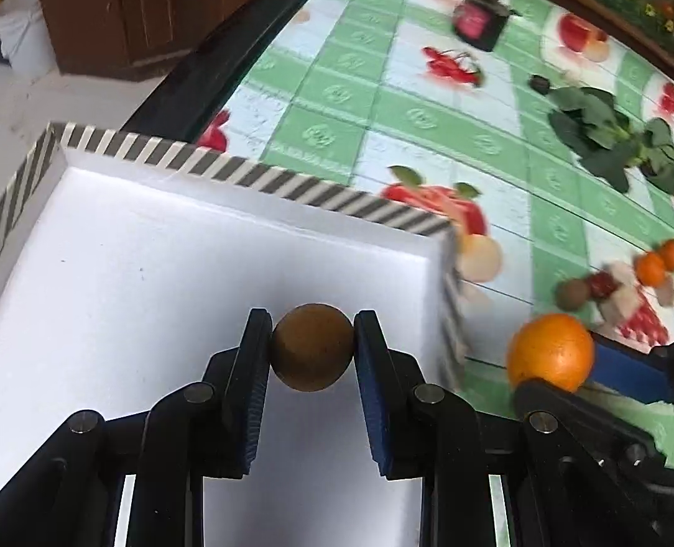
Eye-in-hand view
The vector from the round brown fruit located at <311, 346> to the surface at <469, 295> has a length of 14 cm.
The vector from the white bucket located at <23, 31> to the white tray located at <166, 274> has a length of 168 cm.
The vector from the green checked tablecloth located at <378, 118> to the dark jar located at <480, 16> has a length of 21 cm.
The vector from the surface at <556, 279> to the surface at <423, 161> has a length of 13 cm.
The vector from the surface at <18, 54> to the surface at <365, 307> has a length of 182 cm.
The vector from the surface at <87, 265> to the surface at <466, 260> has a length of 22 cm.
